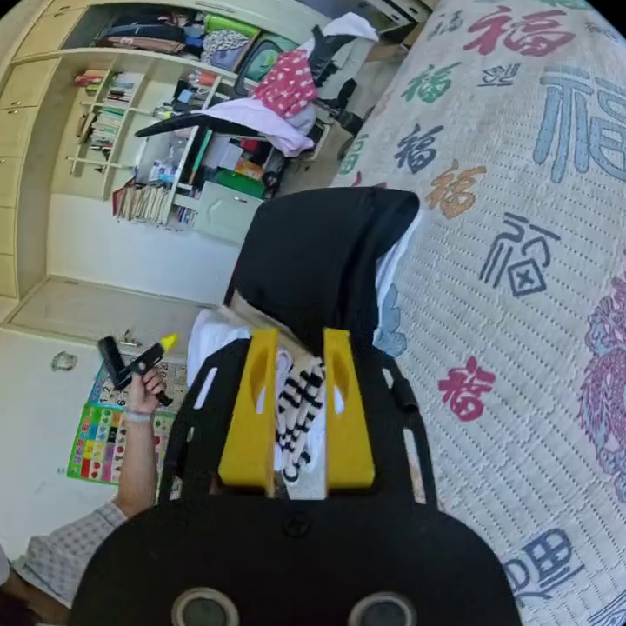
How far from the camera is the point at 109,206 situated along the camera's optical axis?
5.255ft

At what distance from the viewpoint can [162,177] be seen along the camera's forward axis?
145.6 centimetres

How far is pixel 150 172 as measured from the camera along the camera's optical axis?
57.66 inches

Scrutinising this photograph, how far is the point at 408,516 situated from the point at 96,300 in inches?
102.61

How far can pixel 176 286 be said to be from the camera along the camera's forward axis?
2.302 m

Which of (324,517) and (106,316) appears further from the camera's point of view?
(106,316)

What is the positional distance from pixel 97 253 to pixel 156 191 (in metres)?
1.108

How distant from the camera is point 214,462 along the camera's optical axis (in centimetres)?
5.7

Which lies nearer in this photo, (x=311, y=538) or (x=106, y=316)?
(x=311, y=538)

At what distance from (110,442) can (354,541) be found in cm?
153.5

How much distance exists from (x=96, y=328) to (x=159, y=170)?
1319 millimetres

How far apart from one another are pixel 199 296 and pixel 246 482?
8.855ft

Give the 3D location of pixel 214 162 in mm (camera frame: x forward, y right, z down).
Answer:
(1524, -699, -1116)

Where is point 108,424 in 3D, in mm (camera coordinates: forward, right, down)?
(982, -1159, 604)

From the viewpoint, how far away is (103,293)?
6.018 ft

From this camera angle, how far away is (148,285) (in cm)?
216.7

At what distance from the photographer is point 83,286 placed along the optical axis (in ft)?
5.700

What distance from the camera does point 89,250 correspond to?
1713 millimetres

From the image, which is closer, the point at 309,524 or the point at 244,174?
the point at 309,524

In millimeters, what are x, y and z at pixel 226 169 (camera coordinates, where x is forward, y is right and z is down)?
(1614, -633, -1098)

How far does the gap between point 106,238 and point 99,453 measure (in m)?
1.893
